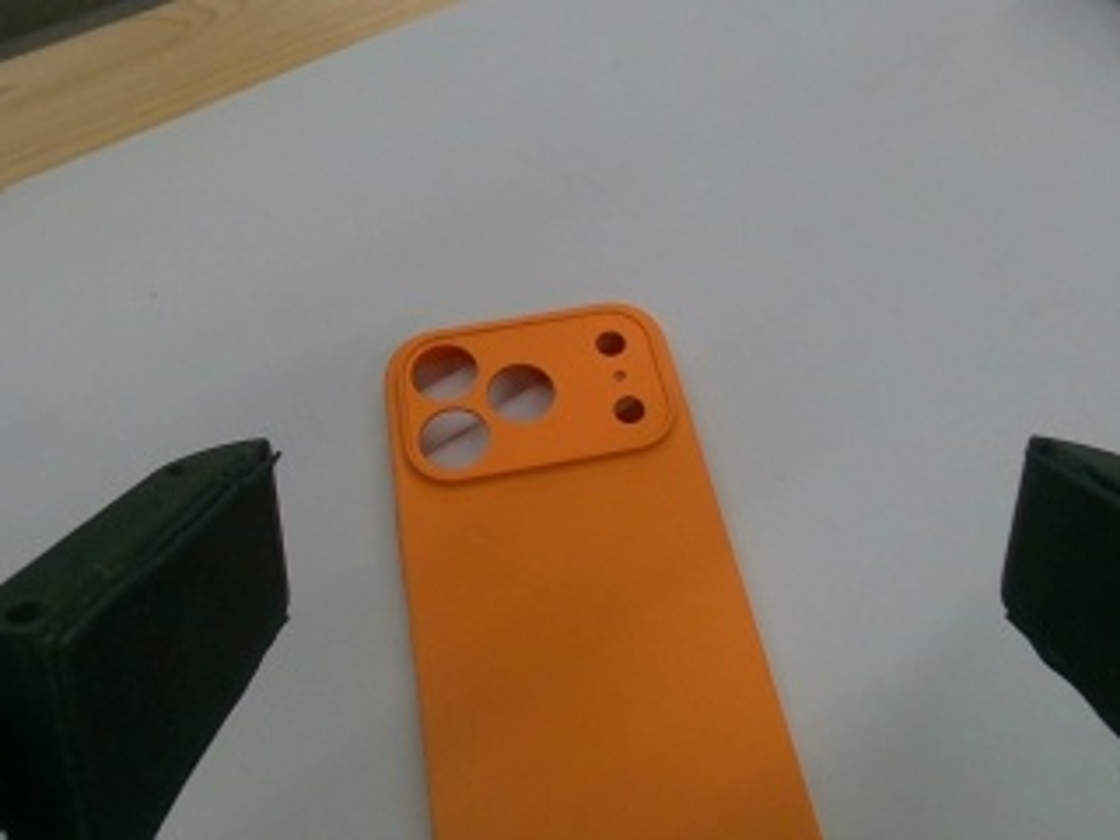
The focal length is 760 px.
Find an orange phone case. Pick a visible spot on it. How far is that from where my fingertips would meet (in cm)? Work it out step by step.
Where the fingertips would meet: at (628, 470), depth ~ 11.4 cm
Orange phone case: at (607, 733), depth ~ 15.9 cm
Ahead = object depth - fingertip depth = 15.9 - 11.4 = 4.5 cm
Right of the fingertips ~ -0.1 cm
Down from the fingertips ~ 5.8 cm
Distance = sqrt(ahead**2 + right**2 + down**2) = sqrt(4.5**2 + (-0.1)**2 + 5.8**2) = 7.3 cm
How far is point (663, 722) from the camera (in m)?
0.16
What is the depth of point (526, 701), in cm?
16.2
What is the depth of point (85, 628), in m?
0.06
